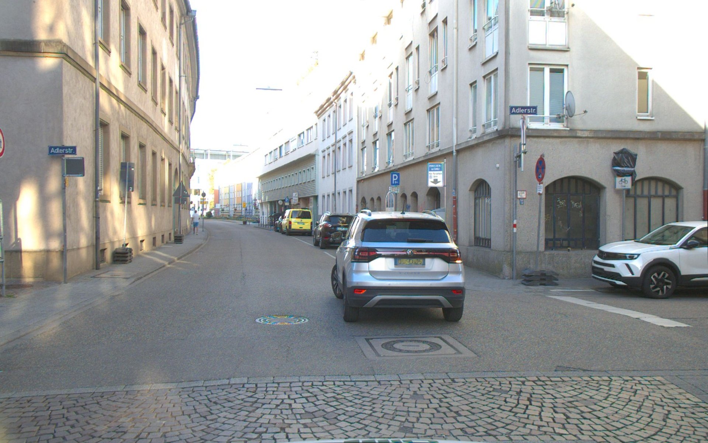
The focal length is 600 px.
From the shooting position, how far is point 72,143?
46.7ft

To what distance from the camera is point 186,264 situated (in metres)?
19.0

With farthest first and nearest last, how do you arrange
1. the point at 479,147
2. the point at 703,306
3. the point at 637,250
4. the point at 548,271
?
the point at 479,147 → the point at 548,271 → the point at 637,250 → the point at 703,306

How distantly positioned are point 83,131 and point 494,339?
12.2 metres

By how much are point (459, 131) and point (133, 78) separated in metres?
11.6

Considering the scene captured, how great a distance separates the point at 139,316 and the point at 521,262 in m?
9.68

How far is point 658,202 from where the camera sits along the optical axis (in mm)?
16097

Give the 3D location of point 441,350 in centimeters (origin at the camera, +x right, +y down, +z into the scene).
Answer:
(101, 155, 733)

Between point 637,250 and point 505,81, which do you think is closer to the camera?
point 637,250

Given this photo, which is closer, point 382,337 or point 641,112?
point 382,337

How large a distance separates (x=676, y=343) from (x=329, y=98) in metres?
39.2

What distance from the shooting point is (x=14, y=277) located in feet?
44.4

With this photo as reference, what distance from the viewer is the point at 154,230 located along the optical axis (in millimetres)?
25607

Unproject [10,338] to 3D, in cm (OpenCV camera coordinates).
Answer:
(-460, 151, 784)

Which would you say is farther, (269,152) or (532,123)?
(269,152)

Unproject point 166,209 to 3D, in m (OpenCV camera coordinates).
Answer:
(-9.61, -0.38, 29.63)

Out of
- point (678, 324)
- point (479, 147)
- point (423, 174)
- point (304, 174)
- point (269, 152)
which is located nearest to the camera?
point (678, 324)

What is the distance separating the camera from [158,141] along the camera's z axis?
88.4 ft

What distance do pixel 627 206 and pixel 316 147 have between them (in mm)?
38885

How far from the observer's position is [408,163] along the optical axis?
24.6 m

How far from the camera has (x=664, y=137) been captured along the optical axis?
15759 mm

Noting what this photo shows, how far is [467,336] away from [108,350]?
4.41m

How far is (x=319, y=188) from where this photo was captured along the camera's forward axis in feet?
169
